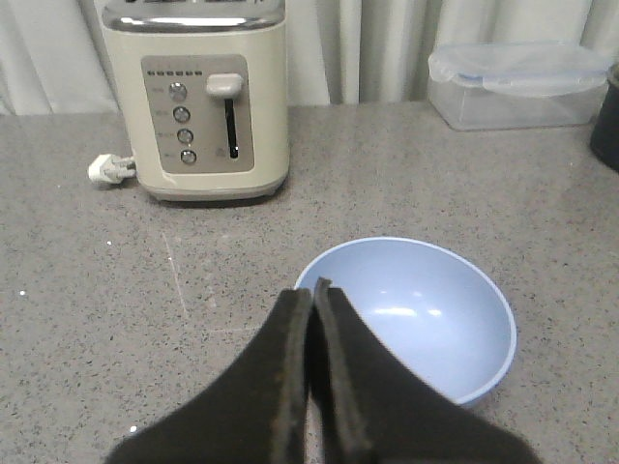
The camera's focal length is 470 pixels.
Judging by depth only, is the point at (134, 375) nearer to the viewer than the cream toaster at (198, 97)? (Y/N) Y
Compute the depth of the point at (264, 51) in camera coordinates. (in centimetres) Close to 38.3 centimetres.
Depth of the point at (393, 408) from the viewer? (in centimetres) Maybe 6.7 centimetres.
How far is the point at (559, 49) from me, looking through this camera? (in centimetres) That's 63.9 centimetres.
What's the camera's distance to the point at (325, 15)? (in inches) I'd say 24.5 inches.
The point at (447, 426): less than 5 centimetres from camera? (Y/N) N
